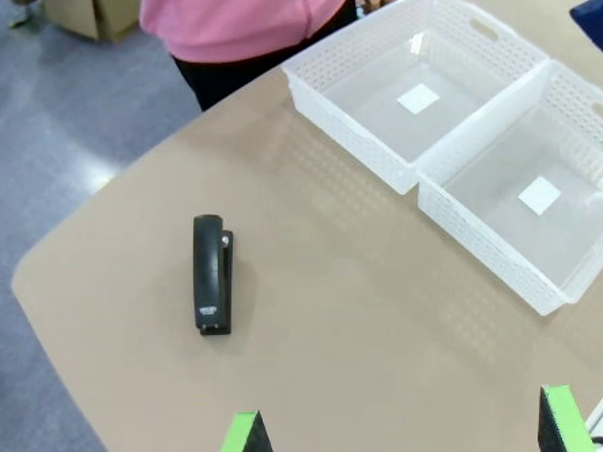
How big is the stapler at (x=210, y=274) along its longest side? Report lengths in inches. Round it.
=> 5 in
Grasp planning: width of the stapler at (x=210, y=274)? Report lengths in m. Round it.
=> 0.04 m
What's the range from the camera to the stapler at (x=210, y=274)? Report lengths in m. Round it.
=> 0.47 m
